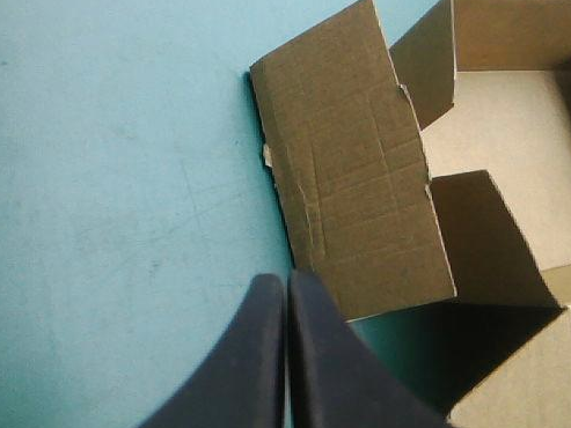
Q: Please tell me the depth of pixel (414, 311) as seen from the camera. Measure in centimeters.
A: 40.2
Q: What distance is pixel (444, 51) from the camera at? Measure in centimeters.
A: 35.2
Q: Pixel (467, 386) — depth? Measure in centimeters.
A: 40.3
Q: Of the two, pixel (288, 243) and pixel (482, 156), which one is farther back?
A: pixel (482, 156)
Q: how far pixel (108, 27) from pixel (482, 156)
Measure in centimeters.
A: 30.6
